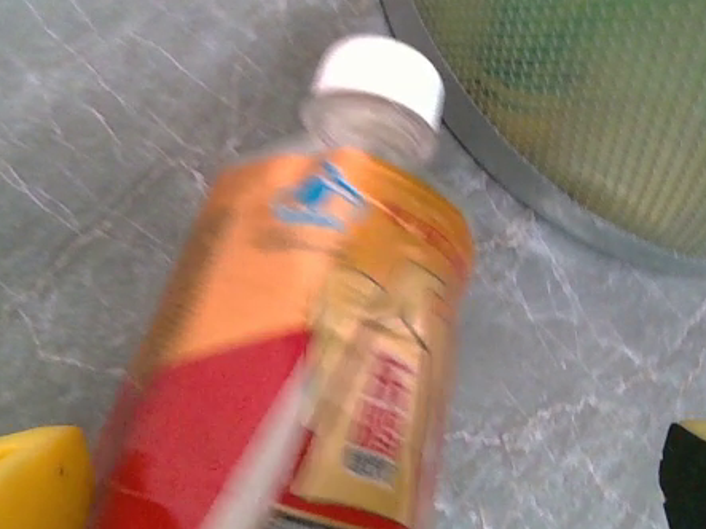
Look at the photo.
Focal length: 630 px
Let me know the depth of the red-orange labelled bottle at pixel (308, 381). 9.4 centimetres
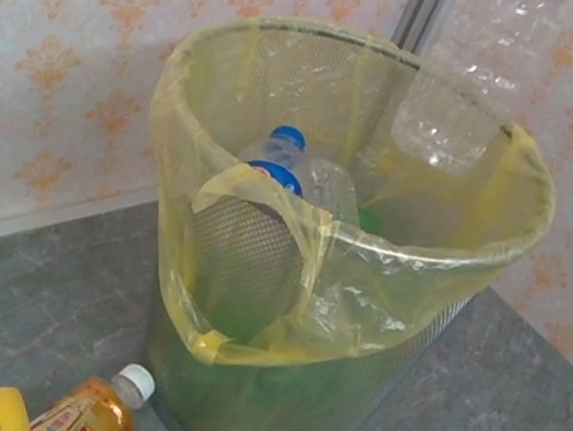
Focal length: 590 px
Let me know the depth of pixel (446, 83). 36.1 centimetres
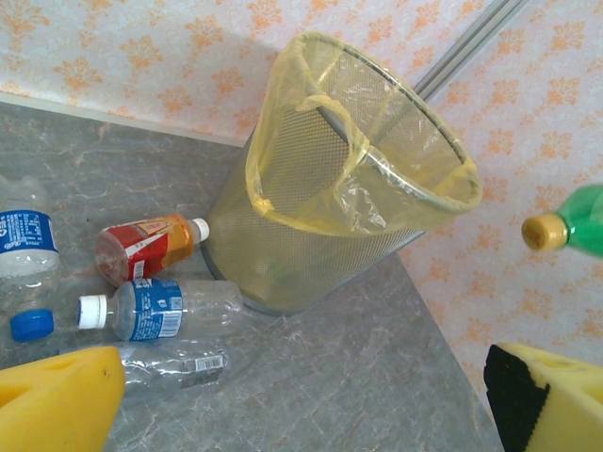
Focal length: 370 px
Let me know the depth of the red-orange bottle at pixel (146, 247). 39.0 centimetres
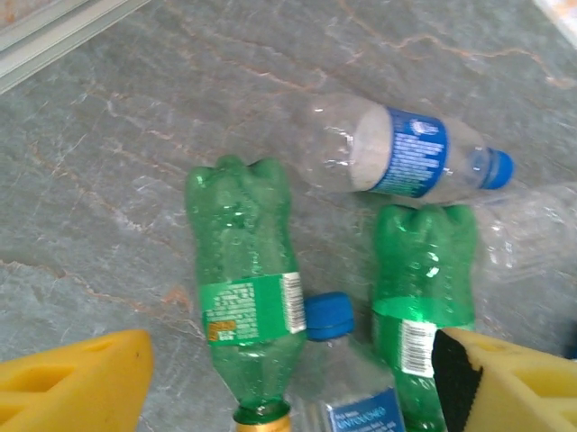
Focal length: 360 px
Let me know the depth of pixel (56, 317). 20.9 centimetres
